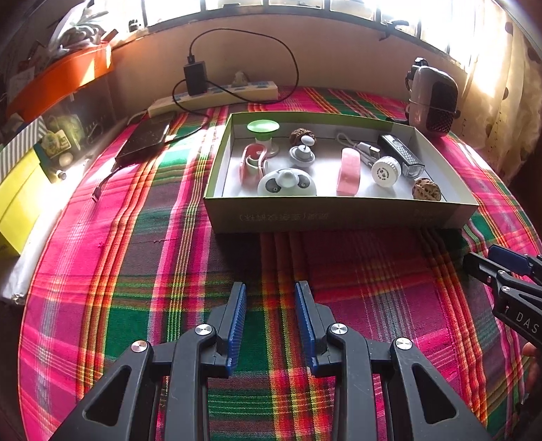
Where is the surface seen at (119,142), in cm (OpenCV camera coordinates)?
(-26.5, -14.1, 29.3)

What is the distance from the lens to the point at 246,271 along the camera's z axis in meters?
0.14

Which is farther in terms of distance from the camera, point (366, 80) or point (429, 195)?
point (366, 80)

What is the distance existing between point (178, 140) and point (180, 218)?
154mm

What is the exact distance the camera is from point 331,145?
0.23 metres

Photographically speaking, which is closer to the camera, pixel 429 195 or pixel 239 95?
pixel 429 195

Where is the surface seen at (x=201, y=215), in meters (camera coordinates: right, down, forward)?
(-0.056, -0.004, 0.169)

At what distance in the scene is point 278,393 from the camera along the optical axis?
8.6cm

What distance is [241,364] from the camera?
0.10m

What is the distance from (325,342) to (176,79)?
0.55 m

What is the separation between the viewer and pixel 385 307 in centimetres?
11.6

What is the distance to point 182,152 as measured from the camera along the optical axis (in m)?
0.24

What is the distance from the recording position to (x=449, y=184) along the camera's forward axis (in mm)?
175

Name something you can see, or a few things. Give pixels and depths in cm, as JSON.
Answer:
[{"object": "shallow green-rimmed box", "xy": [340, 214], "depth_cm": 13.5}]

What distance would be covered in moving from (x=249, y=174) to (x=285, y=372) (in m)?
0.15

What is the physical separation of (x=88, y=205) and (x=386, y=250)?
30.9cm

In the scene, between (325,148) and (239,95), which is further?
(239,95)

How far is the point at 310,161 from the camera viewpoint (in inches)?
7.71
